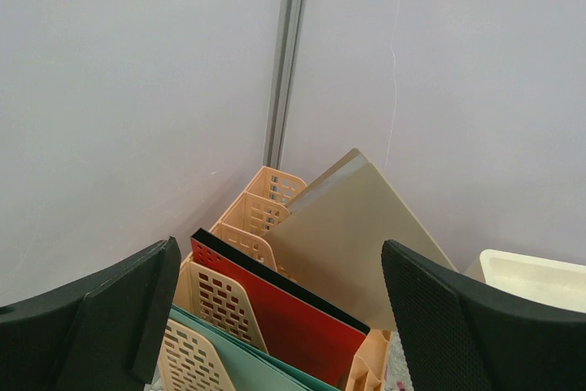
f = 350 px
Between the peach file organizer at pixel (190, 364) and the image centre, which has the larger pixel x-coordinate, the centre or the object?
the centre
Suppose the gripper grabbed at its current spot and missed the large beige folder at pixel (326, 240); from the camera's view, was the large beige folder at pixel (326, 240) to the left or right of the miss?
right
